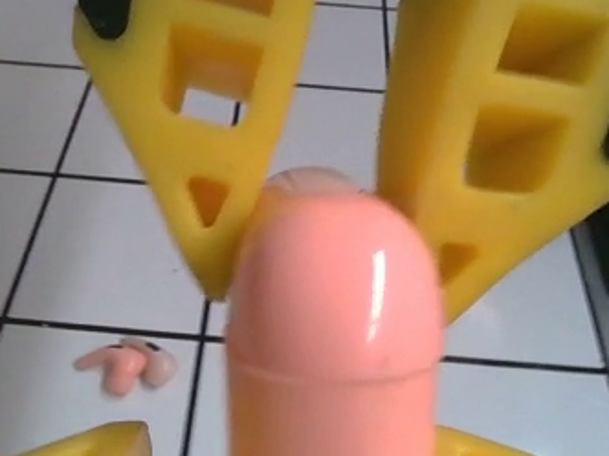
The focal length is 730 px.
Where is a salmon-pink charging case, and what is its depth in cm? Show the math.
Position in the image: (334, 394)
Edges: (227, 386), (436, 401)
Size in the image = sqrt((436 - 227)^2 + (401 - 386)^2) = 210 px
Real size ≈ 2.0 cm
Distance = focal length * real size / size in the image = 730 * 2.0 / 210 = 7.0 cm
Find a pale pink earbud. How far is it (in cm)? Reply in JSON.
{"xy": [127, 367], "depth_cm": 33.5}
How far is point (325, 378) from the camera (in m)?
0.064
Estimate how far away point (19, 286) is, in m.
0.373
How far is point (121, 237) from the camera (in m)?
0.397
